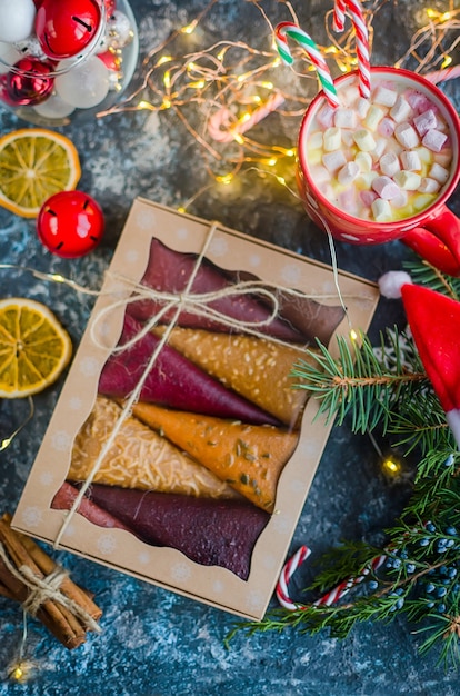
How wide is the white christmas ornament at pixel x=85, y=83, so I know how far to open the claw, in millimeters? About 32 mm.
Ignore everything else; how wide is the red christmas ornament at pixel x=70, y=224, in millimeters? About 40 mm.
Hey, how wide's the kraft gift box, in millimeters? About 159 mm.
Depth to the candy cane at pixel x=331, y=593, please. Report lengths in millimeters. About 665 mm.
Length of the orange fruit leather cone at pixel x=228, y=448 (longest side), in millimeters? About 96 mm.
